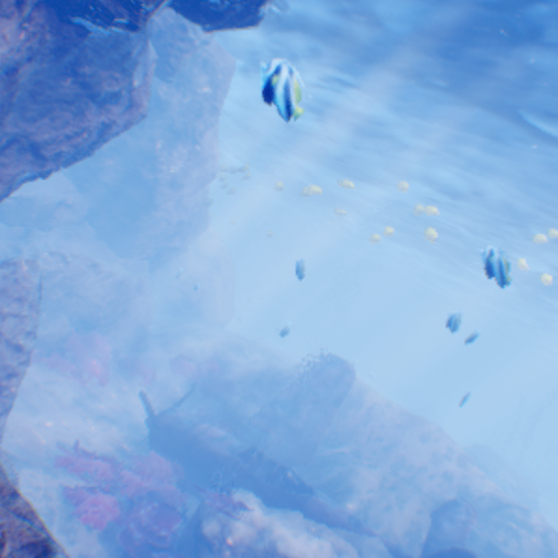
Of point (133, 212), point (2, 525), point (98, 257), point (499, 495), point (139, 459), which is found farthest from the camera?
point (133, 212)

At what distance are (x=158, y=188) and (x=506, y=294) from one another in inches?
1357

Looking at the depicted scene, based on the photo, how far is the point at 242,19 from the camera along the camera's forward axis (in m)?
9.71

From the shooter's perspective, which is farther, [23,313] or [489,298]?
[489,298]

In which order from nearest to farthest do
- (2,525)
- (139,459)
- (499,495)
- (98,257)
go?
(2,525)
(139,459)
(499,495)
(98,257)

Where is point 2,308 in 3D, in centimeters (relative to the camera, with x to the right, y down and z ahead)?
(-562, 53, 1305)

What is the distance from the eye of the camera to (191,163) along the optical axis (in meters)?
24.3

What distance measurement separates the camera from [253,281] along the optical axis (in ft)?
210

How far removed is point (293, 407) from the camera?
67.8ft

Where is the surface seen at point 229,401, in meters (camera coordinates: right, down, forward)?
(-1.70, 4.39, 22.64)

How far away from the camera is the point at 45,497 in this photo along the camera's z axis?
547 inches

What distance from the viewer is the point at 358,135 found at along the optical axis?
84.3 feet

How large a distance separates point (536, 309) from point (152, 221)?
117 ft

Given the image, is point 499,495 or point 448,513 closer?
point 448,513

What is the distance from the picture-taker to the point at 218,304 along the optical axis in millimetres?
36106

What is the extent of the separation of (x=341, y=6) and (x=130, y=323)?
52.1 feet

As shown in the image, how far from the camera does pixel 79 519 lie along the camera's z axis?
14.0 metres

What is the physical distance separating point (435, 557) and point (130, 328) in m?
16.1

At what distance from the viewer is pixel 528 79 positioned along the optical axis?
551 inches

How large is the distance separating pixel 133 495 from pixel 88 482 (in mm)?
1170

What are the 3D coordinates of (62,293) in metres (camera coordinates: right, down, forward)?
(-7.60, 0.39, 22.34)

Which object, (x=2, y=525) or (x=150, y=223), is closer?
(x=2, y=525)

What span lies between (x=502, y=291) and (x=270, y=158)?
22055mm
